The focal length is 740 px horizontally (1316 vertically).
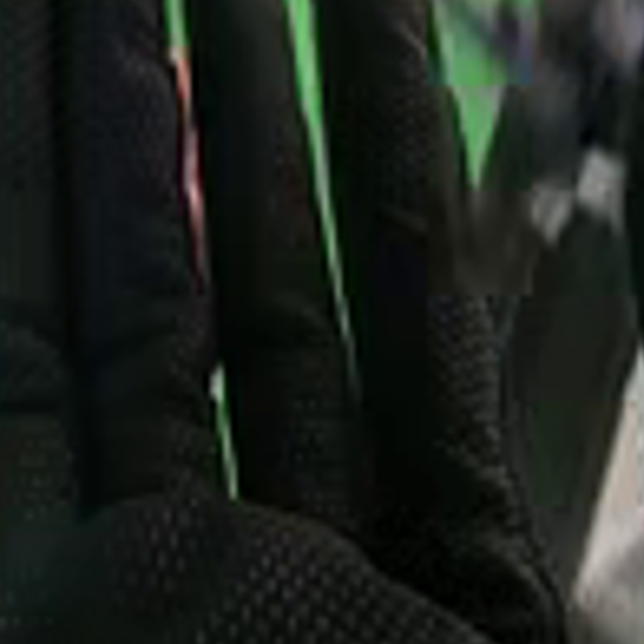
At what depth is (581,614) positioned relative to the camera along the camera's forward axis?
2172 mm

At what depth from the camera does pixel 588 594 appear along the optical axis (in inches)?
81.45

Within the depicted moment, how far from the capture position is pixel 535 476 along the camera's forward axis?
7.949 ft

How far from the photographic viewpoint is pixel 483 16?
50.0cm

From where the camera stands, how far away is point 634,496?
201.3cm
